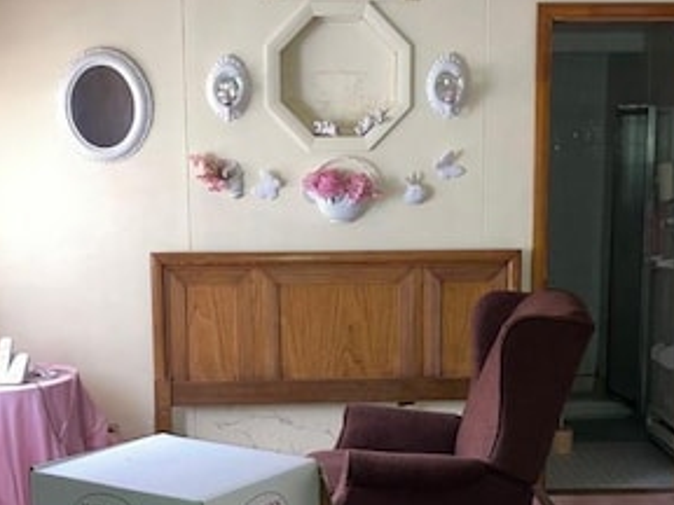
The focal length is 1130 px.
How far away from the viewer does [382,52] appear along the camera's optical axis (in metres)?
4.42

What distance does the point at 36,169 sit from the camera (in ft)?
14.4

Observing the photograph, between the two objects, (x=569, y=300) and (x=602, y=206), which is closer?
(x=569, y=300)

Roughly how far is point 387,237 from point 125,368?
1151 mm

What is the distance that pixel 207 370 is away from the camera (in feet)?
14.4

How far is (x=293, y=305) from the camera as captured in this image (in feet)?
14.4

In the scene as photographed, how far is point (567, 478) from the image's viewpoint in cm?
474

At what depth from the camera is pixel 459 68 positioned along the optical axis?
436 cm

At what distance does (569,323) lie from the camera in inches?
117

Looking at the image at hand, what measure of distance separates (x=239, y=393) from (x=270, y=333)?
0.87 ft

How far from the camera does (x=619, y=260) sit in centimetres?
600

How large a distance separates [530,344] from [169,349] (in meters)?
1.85

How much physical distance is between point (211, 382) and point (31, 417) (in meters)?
0.75

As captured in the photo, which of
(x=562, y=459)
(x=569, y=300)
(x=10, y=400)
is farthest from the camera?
(x=562, y=459)

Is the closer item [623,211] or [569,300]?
[569,300]

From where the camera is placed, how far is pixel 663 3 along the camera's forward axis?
14.4 ft

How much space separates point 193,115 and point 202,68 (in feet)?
0.59

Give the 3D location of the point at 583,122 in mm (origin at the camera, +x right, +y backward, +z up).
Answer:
(1331, -6098, 695)

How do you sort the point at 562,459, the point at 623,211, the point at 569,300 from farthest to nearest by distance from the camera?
the point at 623,211 → the point at 562,459 → the point at 569,300

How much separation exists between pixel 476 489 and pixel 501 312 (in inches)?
31.8

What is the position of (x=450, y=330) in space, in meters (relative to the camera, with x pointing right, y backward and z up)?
(0.45, -4.41, -0.31)

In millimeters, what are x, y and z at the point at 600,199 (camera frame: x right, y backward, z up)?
(1424, -6092, 282)

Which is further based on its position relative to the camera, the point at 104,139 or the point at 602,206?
the point at 602,206
